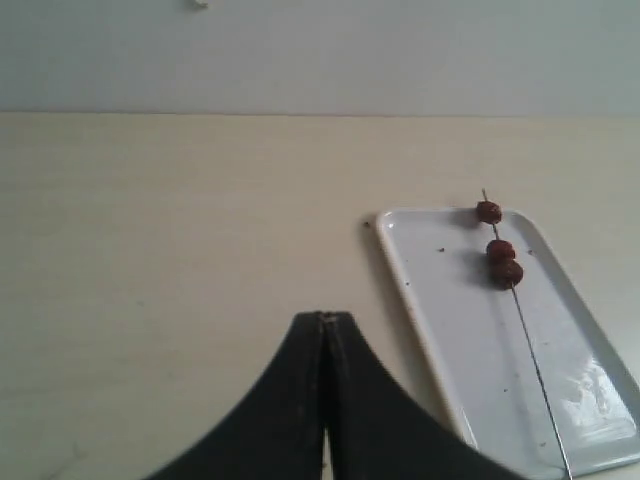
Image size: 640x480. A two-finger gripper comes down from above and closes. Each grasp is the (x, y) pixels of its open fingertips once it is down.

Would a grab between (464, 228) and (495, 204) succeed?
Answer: Yes

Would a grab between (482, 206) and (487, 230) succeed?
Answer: Yes

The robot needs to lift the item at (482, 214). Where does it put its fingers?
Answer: [[466, 212], [503, 221]]

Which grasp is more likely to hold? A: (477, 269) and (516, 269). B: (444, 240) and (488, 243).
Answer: A

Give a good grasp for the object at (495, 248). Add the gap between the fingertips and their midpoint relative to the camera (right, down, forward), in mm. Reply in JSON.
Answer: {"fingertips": [[486, 240], [520, 300]], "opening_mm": 73, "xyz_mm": [182, 51, 489]}

